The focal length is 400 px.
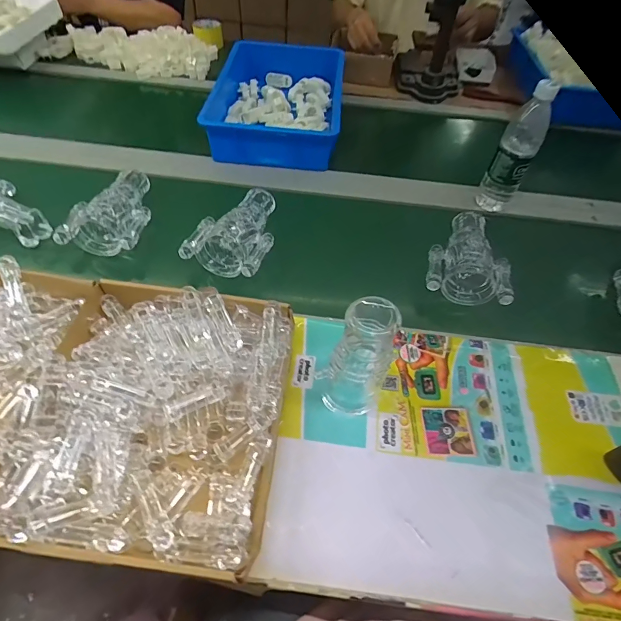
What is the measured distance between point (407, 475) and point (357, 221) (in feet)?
1.902

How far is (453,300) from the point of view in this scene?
64.5cm

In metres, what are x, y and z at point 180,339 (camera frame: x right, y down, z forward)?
(-0.162, 0.036, 0.494)

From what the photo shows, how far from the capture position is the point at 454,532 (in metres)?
0.444

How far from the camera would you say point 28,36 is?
3.293 ft

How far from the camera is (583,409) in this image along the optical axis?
537mm

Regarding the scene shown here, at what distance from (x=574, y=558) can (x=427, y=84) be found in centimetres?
101.7

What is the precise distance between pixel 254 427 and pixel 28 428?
0.776 ft

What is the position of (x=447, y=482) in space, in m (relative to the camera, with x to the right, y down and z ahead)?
(0.163, 0.204, 0.472)

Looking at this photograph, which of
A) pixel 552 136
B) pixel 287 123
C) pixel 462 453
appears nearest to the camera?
pixel 462 453

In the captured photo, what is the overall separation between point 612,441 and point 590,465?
0.133ft

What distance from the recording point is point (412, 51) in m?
1.131

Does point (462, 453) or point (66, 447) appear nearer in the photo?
point (66, 447)

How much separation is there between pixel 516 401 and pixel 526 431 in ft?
0.130

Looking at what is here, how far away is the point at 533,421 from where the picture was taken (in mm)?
532

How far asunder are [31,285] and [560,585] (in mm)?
743

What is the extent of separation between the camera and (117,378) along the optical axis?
1.518ft

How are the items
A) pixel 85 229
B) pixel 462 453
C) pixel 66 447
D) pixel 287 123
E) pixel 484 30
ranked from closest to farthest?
pixel 66 447 < pixel 462 453 < pixel 85 229 < pixel 287 123 < pixel 484 30

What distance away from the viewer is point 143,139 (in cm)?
139.0

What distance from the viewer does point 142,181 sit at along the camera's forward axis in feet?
2.415

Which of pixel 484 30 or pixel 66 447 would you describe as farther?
pixel 484 30

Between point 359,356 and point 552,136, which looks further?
point 552,136

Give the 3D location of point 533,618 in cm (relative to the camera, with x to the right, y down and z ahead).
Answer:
(22.3, 30.8, 39.6)
